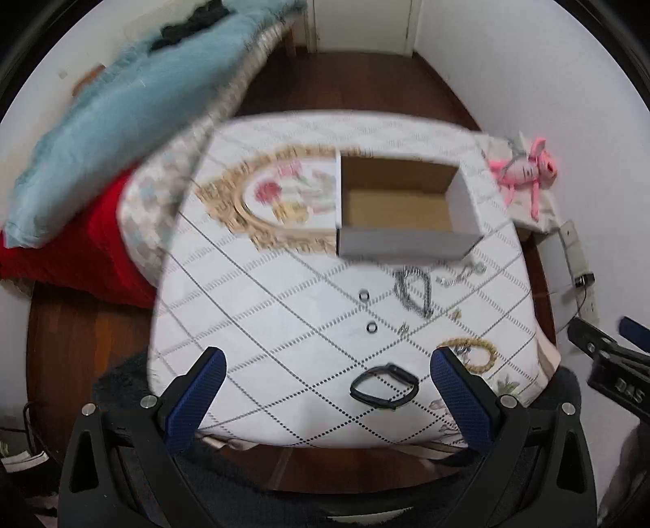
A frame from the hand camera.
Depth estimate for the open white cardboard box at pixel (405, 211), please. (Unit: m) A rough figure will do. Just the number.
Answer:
0.35
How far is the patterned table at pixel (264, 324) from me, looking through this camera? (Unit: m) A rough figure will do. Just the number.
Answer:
0.30
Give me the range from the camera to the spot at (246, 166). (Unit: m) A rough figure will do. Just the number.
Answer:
0.39
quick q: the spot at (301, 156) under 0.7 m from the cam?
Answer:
Yes.
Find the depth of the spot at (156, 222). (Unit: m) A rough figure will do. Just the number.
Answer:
0.36
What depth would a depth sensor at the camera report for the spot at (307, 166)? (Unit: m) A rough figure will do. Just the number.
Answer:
0.39
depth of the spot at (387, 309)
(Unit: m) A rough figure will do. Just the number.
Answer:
0.30
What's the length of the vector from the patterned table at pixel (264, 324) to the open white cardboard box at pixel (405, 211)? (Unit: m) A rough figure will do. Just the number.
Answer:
0.25
